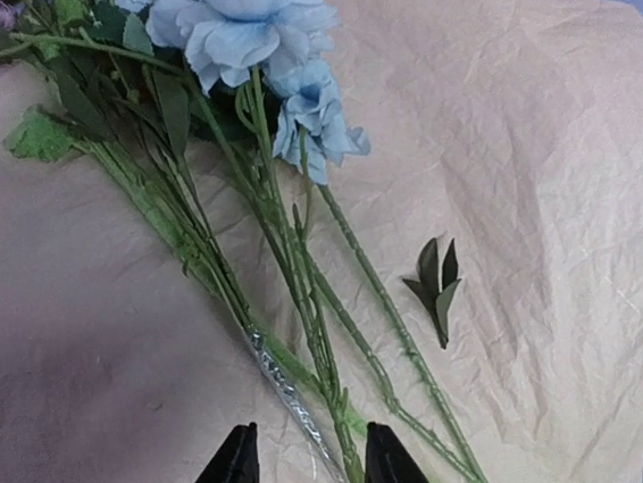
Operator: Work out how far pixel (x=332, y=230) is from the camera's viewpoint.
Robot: approximately 203 mm
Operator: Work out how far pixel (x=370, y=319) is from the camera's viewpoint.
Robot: approximately 194 mm
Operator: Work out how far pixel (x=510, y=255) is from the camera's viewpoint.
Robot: approximately 201 mm
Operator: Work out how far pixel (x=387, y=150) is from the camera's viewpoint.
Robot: approximately 225 mm
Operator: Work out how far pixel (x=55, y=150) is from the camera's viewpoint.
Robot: approximately 178 mm
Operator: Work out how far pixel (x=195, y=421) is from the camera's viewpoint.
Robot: approximately 159 mm
